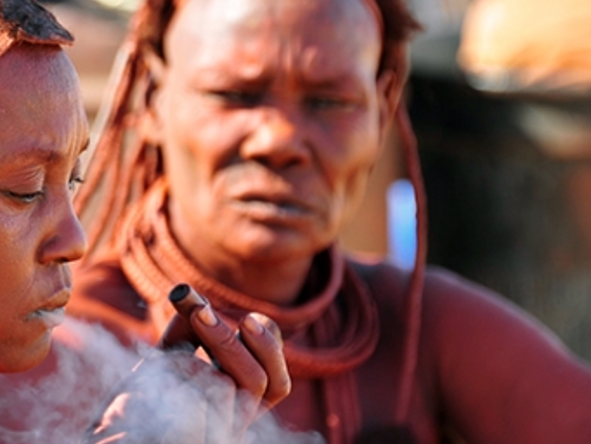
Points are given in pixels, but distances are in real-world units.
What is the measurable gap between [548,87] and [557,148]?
244mm

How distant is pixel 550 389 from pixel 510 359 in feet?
0.41

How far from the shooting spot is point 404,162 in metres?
11.1

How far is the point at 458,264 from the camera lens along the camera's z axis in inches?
465

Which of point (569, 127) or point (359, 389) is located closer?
point (359, 389)

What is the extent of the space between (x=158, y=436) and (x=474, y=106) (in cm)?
745

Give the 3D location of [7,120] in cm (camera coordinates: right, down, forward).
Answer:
(-32, -11, 375)

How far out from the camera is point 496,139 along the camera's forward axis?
1140 cm

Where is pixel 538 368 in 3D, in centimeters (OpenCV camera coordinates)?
(44, 27, 609)

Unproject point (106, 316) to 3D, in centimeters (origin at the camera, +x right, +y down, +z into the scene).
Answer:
(-34, 17, 593)

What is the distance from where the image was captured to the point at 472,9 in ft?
40.8

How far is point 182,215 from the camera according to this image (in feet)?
20.3

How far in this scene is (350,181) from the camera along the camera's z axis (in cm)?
612

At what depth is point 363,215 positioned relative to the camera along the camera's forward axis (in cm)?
1022

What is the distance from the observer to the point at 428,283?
641 cm

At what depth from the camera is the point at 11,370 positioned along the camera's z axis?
3984mm

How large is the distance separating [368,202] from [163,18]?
3804 millimetres

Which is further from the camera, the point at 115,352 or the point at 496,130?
the point at 496,130

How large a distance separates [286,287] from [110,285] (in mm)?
333

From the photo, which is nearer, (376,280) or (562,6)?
(376,280)

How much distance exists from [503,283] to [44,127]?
7.90 m
